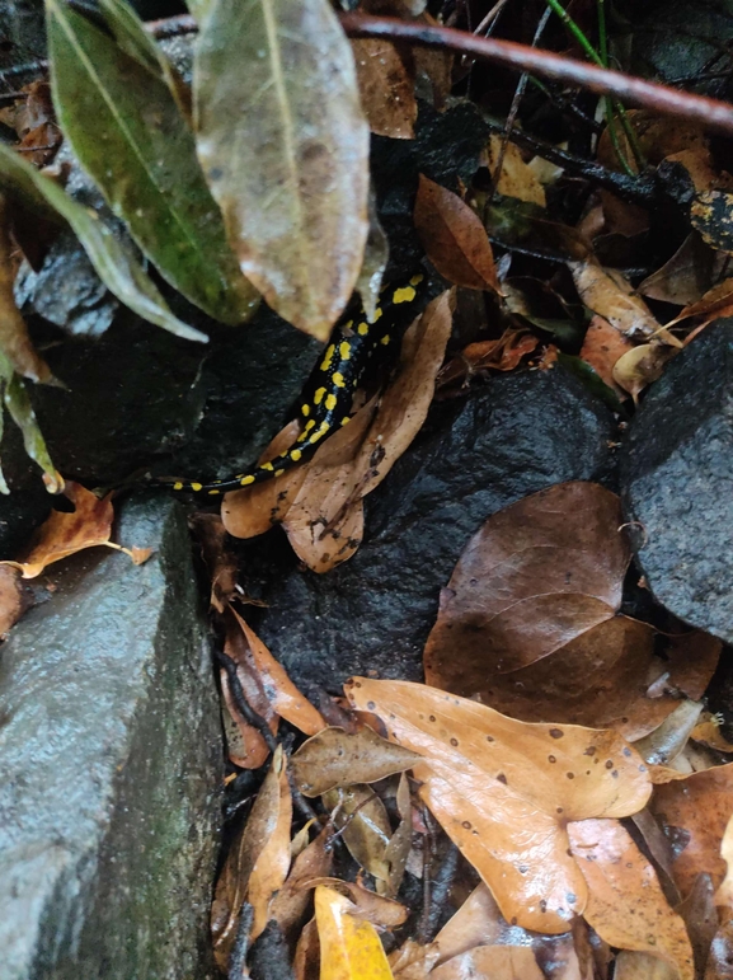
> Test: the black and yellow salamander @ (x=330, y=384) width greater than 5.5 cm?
No
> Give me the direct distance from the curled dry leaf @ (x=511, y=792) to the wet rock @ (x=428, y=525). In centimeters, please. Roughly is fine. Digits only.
11
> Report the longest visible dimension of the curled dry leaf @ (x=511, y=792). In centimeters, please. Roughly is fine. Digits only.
11
